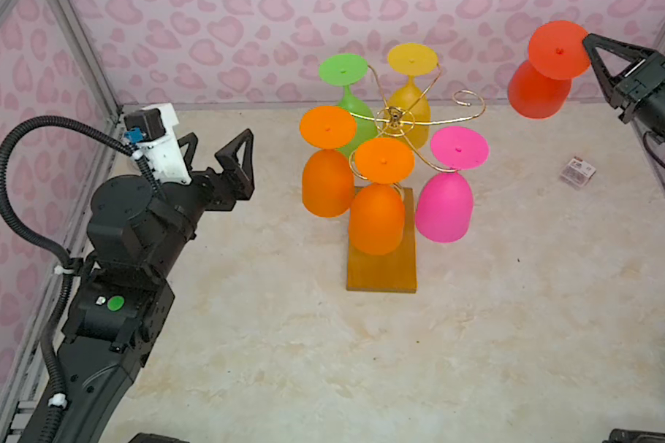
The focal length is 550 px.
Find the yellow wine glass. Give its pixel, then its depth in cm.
(406, 109), 78.7 cm
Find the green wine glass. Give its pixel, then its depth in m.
(346, 70), 0.823 m
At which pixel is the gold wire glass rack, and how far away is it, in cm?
(365, 273), 94.7 cm
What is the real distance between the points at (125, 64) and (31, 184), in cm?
32.9
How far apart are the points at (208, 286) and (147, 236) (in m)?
0.465
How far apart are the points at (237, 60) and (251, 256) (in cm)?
42.9
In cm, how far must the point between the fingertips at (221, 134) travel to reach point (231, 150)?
9.0
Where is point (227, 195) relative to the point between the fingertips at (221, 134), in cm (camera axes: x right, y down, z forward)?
2.1, 7.3, -6.4
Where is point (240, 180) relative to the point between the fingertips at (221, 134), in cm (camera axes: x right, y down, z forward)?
3.9, 5.5, -7.5
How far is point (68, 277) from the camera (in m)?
0.566
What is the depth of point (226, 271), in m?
0.975
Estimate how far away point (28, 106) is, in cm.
96.5
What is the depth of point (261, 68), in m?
1.184
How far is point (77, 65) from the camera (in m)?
1.128
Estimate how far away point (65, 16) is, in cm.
104.9
